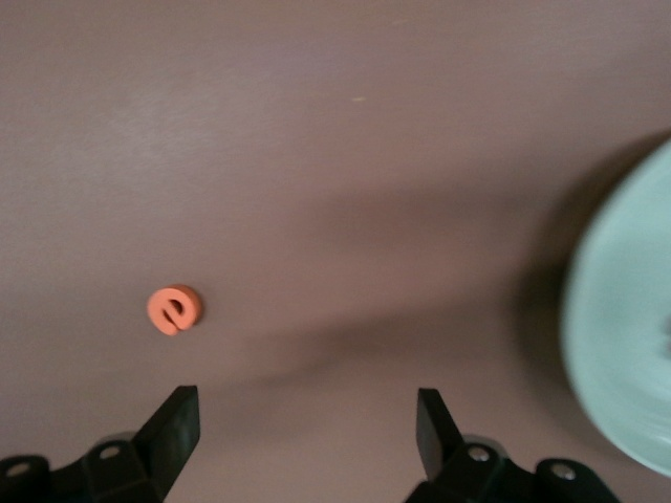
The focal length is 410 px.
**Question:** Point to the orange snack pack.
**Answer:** Not in the image.

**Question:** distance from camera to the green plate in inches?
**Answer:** 8.5 in.

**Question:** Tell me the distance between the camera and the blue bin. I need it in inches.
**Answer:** Can't see any blue bin.

